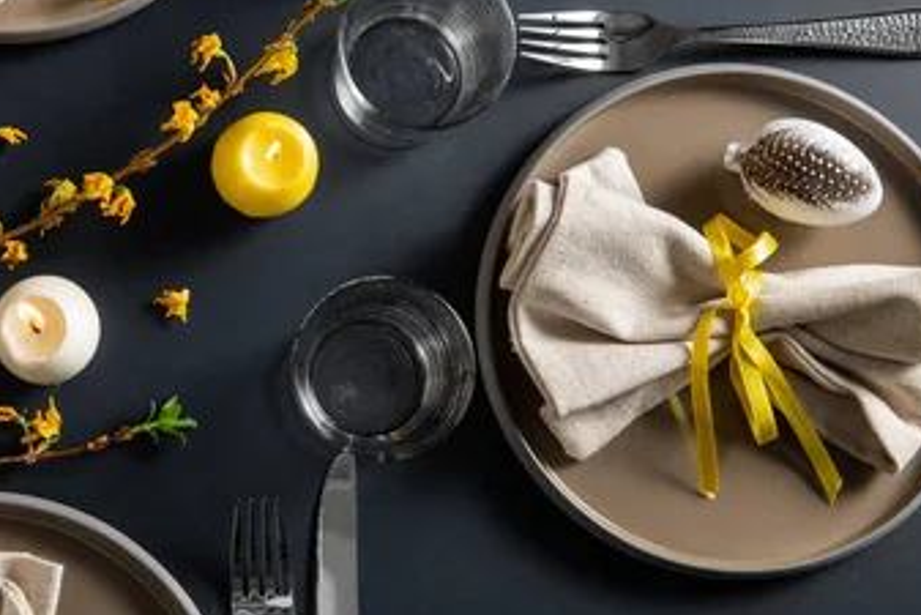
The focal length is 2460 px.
* **the yellow ribbon at (x=747, y=362) depth value:** 39.1 inches
* **the folded napkin at (x=660, y=293) ↔ the taupe dinner plate at (x=657, y=444) distance:** 2.6 inches
* **the taupe dinner plate at (x=657, y=444) observed depth:** 40.1 inches
* **measured depth of the silver fork at (x=657, y=36):** 40.9 inches
* **the spot at (x=266, y=302) z-depth:** 40.7 inches
